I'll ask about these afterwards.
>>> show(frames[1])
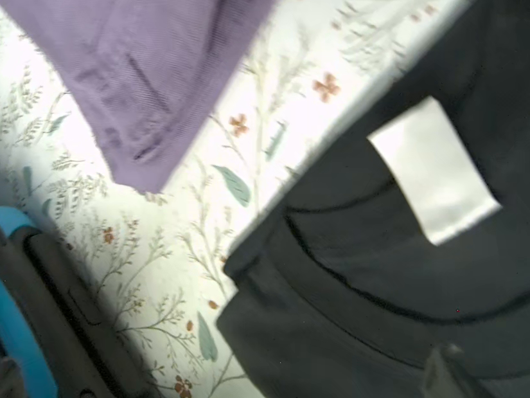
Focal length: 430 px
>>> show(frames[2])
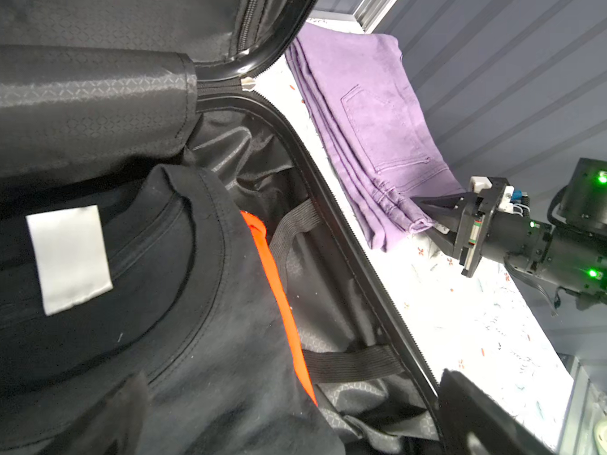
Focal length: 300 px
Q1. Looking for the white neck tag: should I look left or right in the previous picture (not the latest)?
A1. right

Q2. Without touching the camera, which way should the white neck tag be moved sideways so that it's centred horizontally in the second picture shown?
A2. right

